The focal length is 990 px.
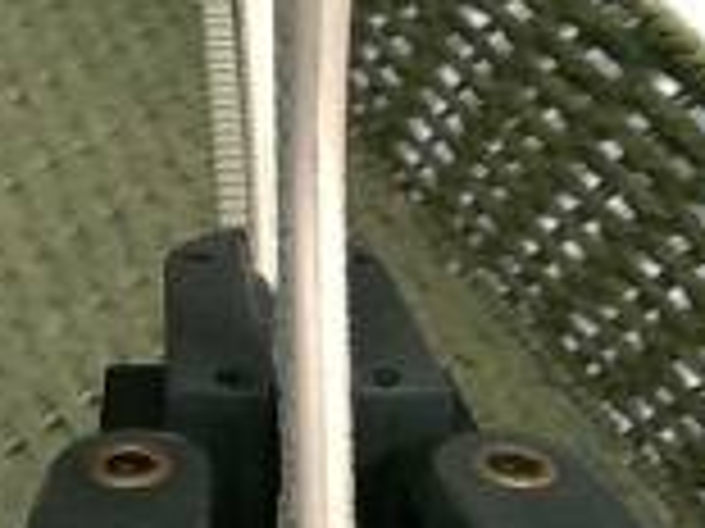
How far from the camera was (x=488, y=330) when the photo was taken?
1.014ft

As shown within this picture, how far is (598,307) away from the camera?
0.279 meters

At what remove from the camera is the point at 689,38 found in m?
0.219

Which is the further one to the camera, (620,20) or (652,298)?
(652,298)

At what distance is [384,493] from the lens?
0.284 feet

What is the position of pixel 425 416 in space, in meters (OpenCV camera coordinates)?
(0.006, 0.014, 0.089)

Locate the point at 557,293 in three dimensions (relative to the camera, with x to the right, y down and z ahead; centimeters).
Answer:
(5.6, 0.9, 29.0)

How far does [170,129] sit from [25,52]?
0.186 ft

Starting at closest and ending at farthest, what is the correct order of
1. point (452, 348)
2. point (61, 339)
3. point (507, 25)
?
1. point (507, 25)
2. point (61, 339)
3. point (452, 348)

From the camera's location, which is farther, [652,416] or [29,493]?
[652,416]

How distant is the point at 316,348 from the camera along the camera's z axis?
0.076m

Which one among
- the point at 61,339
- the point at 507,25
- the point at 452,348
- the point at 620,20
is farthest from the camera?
the point at 452,348

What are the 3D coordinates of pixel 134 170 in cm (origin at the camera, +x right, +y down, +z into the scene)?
(-7.0, -3.0, 30.9)

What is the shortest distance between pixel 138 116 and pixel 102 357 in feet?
0.280

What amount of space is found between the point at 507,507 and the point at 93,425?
213 mm

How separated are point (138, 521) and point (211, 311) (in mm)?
35

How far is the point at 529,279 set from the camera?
0.299m

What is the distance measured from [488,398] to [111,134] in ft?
0.471

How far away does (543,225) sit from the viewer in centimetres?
28.0

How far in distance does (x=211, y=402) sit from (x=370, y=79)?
0.233 meters

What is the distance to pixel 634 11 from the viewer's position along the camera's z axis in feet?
0.736

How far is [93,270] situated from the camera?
29.1 centimetres
